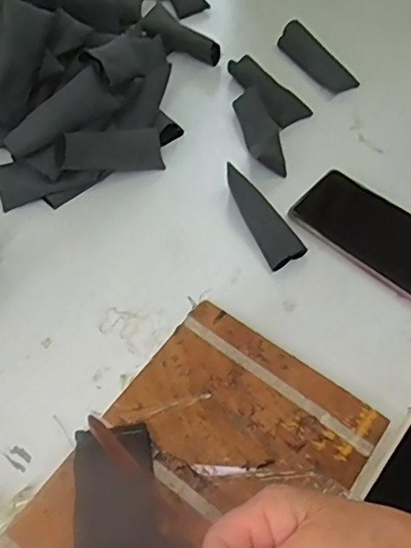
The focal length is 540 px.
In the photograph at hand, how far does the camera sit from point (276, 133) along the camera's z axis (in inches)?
21.68

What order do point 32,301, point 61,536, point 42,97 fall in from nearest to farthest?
point 61,536 < point 32,301 < point 42,97

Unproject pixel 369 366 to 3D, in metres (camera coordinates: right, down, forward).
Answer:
(0.133, 0.076, 0.436)

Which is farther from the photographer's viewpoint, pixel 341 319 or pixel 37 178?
pixel 37 178

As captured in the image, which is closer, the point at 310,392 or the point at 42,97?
the point at 310,392

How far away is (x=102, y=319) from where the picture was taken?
0.464 metres

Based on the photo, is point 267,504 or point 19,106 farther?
point 19,106

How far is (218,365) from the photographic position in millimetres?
428

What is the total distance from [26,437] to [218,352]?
164 millimetres

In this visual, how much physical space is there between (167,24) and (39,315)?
374 millimetres

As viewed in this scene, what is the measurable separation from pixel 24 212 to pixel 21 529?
0.958 ft

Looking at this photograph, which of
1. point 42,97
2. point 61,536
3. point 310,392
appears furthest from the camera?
point 42,97

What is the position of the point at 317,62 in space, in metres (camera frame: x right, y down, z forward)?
(0.127, -0.240, 0.622)

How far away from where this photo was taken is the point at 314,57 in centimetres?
62.5

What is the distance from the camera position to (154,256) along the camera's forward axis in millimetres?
500

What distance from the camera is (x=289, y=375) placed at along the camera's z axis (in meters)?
0.422

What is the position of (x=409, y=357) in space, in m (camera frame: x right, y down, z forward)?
(0.167, 0.069, 0.439)

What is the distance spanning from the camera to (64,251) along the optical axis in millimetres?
503

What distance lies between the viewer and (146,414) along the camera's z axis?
0.407 meters

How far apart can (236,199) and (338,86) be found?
7.88 inches

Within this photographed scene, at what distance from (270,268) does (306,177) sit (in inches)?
4.45

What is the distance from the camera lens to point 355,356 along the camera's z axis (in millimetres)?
438

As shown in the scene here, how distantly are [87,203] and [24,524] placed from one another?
297 mm
